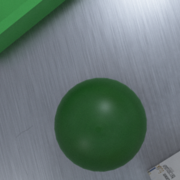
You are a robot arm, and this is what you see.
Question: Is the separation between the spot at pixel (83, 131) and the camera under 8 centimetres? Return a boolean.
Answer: False

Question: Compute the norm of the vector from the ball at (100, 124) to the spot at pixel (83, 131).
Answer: 1.1 centimetres

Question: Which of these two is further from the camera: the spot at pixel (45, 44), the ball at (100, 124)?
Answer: The spot at pixel (45, 44)

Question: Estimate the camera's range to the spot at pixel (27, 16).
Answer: 18.4 centimetres

